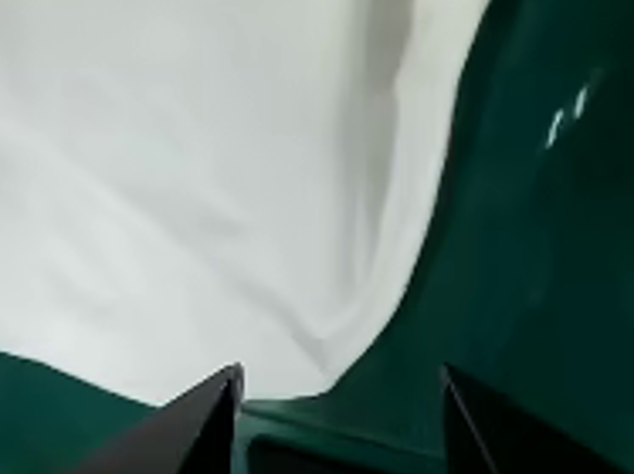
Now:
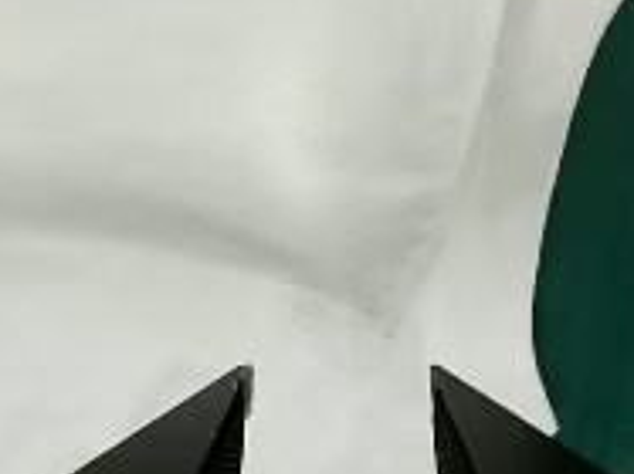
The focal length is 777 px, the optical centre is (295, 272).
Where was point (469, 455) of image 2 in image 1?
on the gripper
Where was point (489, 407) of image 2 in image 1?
on the gripper
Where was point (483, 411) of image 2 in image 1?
on the gripper
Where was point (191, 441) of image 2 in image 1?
on the gripper
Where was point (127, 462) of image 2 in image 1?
on the gripper
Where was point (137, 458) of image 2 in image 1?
on the gripper
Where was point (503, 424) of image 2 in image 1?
on the gripper
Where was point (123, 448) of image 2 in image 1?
on the gripper
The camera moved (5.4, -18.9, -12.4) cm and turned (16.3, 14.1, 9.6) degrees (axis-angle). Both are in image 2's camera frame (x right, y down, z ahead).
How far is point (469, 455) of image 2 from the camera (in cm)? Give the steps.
Match in image 1: it moves with the camera, so can't triangulate
Estimated depth ≈ 13.4 cm
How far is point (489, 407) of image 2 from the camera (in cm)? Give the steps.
Match in image 1: it moves with the camera, so can't triangulate
Estimated depth ≈ 14.2 cm
